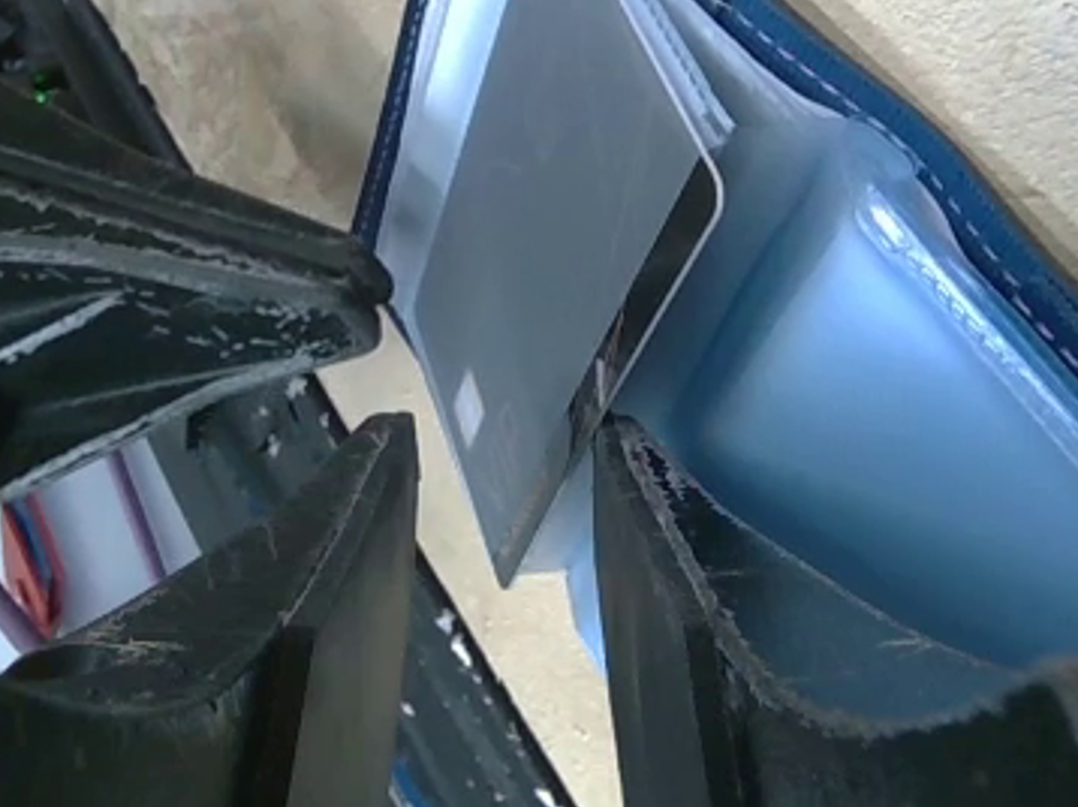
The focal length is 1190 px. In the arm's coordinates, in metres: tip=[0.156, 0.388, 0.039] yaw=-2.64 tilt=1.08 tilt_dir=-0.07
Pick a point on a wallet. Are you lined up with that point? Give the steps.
Wallet: at (648, 209)
Where the gripper would land if lowered straight down: (565, 417)
Error right in the image ≈ 0.016 m
Error up in the image ≈ 0.033 m
Image right, in the arm's axes = (cos(yaw), sin(yaw)) = (cos(-2.64), sin(-2.64)) = (-0.877, -0.481)
Image up, in the arm's axes = (-sin(yaw), cos(yaw)) = (0.481, -0.877)
Move = error right × image right + error up × image up = 0.016 × (-0.877, -0.481) + 0.033 × (0.481, -0.877) = (0.002, -0.037) m
Goal = tip + move = (0.156, 0.388) + (0.002, -0.037) = (0.158, 0.351) m
Distance to move = √(0.002² + (-0.037)²) = 0.037 m
Lined up (within 0.02 m)? 0.037 ≥ 0.02, so no
